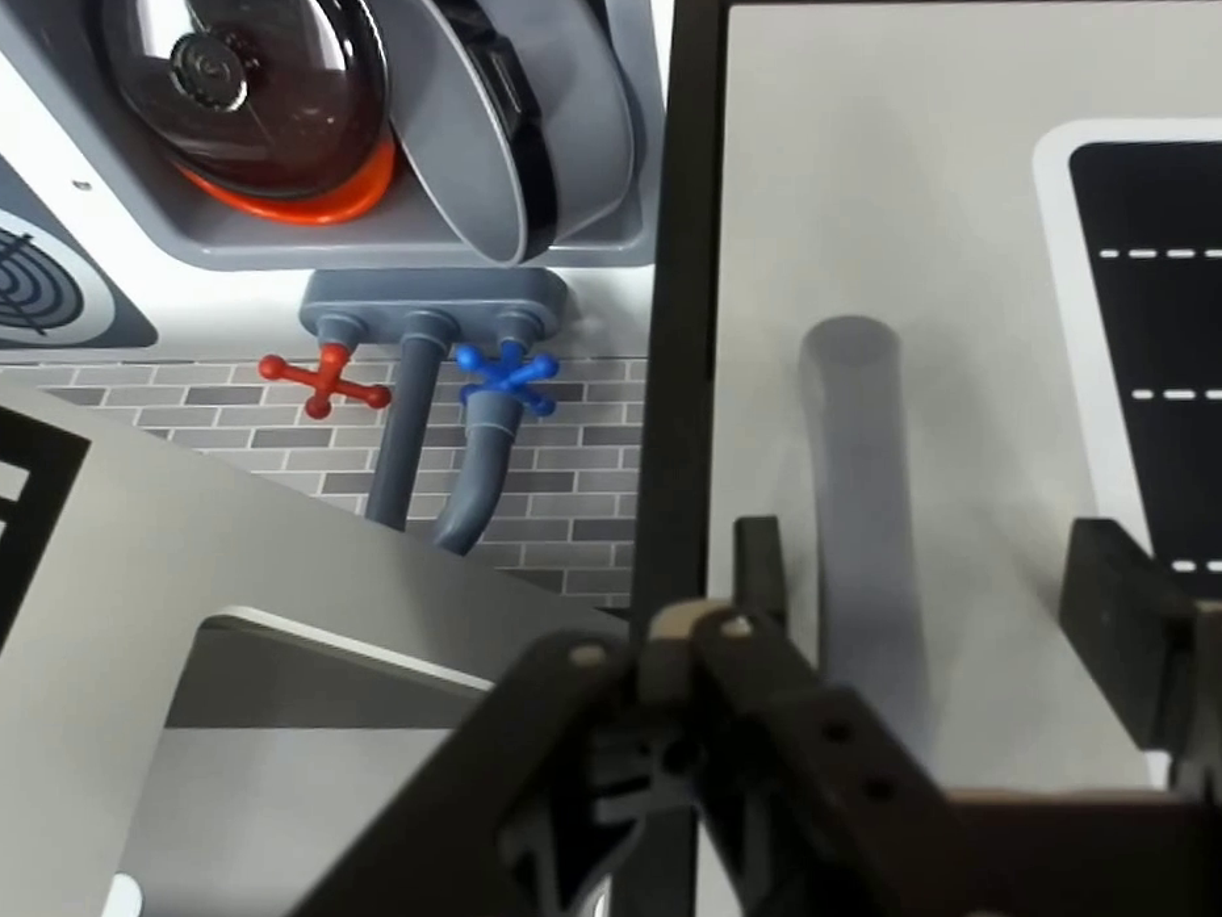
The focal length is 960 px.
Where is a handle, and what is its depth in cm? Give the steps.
Location: (862, 485)
Opposite edges: (817, 544), (912, 536)
Span in the image = √((912 - 817)² + (544 - 536)²) = 95 px
Real span ≈ 1.5 cm
Distance from the camera = focal length × real span / span in the image = 960 × 1.5 / 95 = 15.2 cm
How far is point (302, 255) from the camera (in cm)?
45.8
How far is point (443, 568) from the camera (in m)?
0.270
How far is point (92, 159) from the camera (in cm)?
41.6
